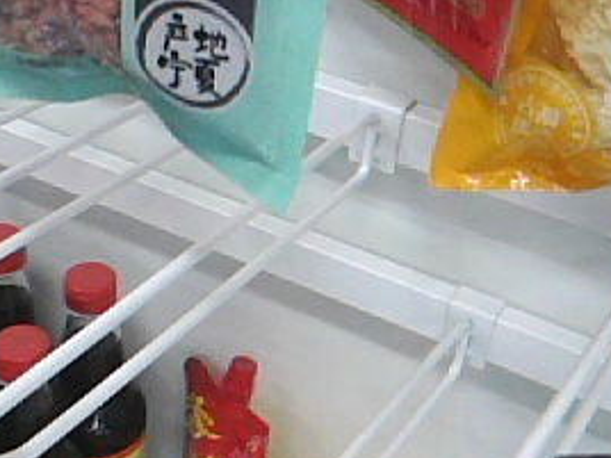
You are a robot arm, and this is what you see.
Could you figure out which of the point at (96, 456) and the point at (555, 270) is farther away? point at (96, 456)
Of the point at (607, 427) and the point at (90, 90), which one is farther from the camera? point at (607, 427)
